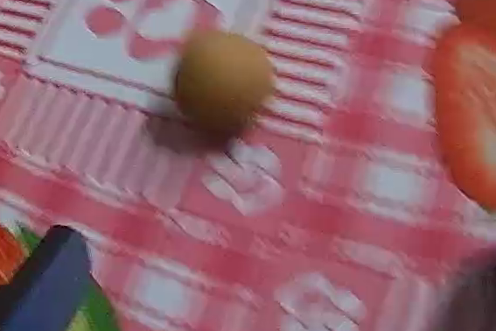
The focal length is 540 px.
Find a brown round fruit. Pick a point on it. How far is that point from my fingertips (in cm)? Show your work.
Where the fingertips would meet: pixel (295, 233), depth ≈ 12.9 cm
Brown round fruit: pixel (223, 80), depth ≈ 12.9 cm
Forward = object depth - fingertip depth = 12.9 - 12.9 = 0.0 cm
Right of the fingertips ≈ -1.7 cm
Down from the fingertips ≈ -3.8 cm
Total distance = sqrt(forward^2 + right^2 + down^2) = sqrt(0.0^2 + (-1.7)^2 + (-3.8)^2) = 4.2 cm
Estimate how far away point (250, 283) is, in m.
0.123
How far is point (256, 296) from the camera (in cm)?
12.1
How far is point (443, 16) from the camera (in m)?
0.155
